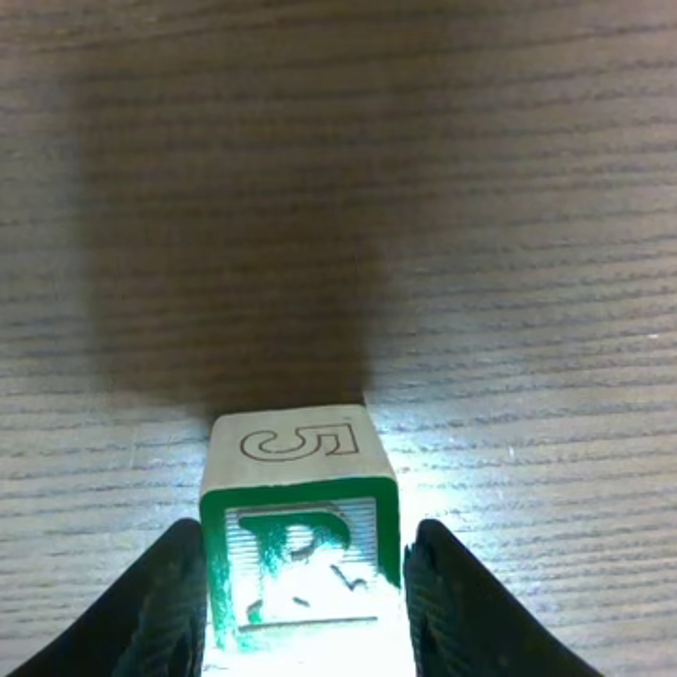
(1) Need the vertical delta between the gripper's pointing axis and the green-faced cube at (299,486) in tool coordinates. [meters] Number only. Count down as positive.
Solution: -0.015
